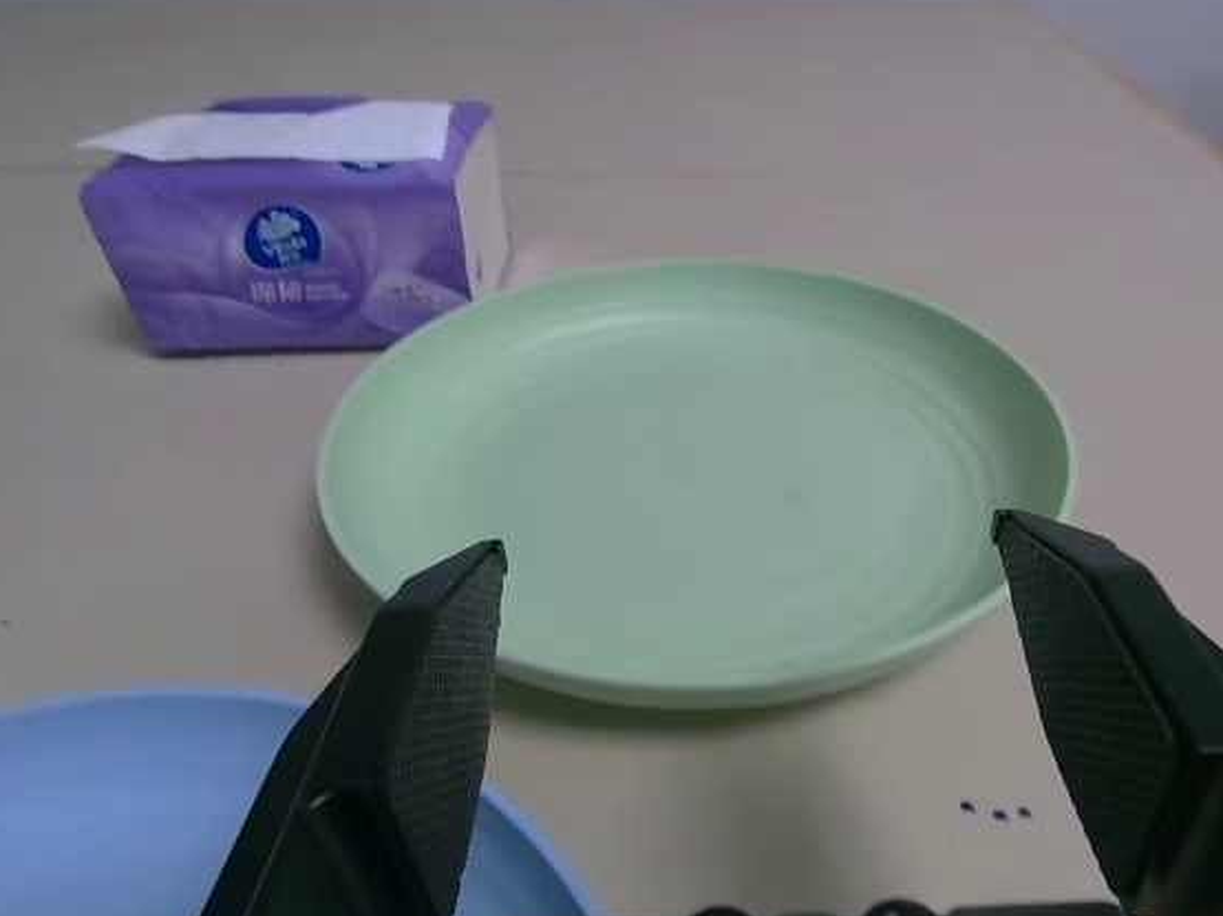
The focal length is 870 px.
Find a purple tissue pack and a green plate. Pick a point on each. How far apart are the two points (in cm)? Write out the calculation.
Purple tissue pack: pixel (237, 254), depth ≈ 29.7 cm
Green plate: pixel (736, 469), depth ≈ 26.4 cm
Offset in the image plane ≈ 18.6 cm
Depth offset = 29.7 - 26.4 = 3.3 cm
Straight-line distance = √(offset in the image plane² + depth offset²) = √(18.6² + 3.3²) = 18.9 cm
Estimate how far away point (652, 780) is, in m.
0.196
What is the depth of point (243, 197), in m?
0.282
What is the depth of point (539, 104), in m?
0.542
